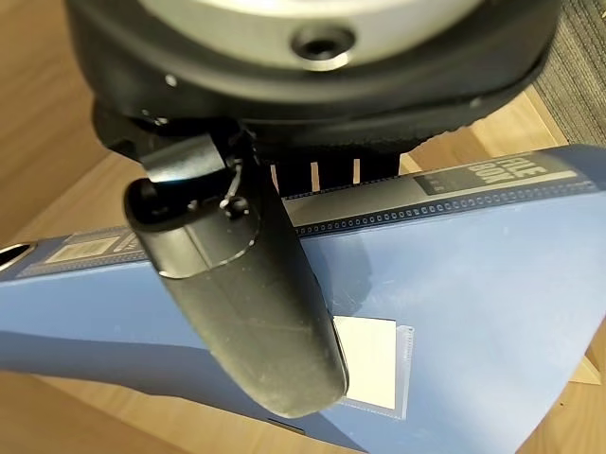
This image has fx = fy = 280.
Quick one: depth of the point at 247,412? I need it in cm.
16.7 centimeters or so.
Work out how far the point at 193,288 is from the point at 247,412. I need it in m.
0.146 meters or so.
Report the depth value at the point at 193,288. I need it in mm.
Maybe 55 millimeters.
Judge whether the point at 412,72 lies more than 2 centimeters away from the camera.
yes
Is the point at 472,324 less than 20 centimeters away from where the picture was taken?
yes
